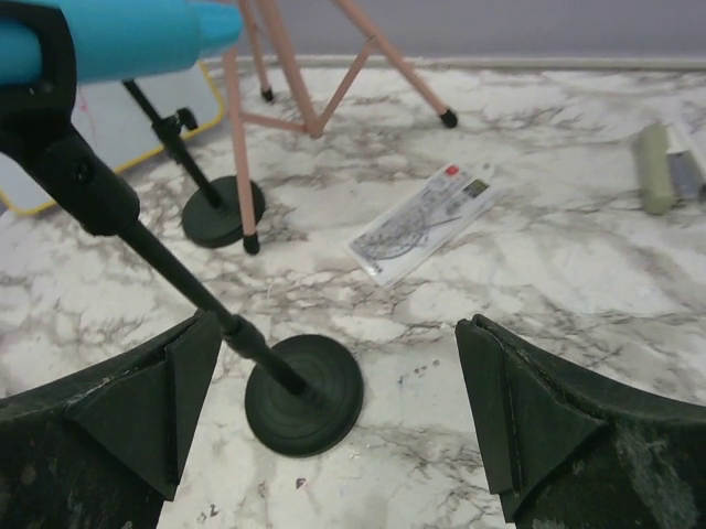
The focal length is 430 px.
How far forward must the end effector still travel before its fingertips draw even with the crosswise blue plastic microphone at [126, 39], in mm? Roughly is fine. Return JSON. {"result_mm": 82}
how far is the stand at [305, 388] off the gripper centerline, left or right, in mm? Roughly is fine. Return JSON. Use signs: + is right. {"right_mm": -40}
The crosswise blue plastic microphone at [126, 39] - right of the hand or not? Return JSON. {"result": false}
camera to the stand at [305, 388] distance pls
(in mm) Roughly is fine. Return JSON. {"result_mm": 388}
